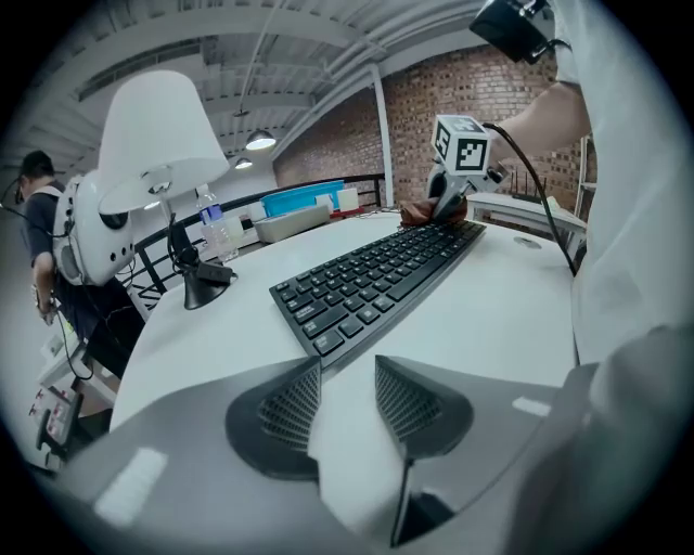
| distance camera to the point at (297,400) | 8 cm |
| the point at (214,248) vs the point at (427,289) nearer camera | The point at (427,289) |
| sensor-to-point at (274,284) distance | 24 cm |
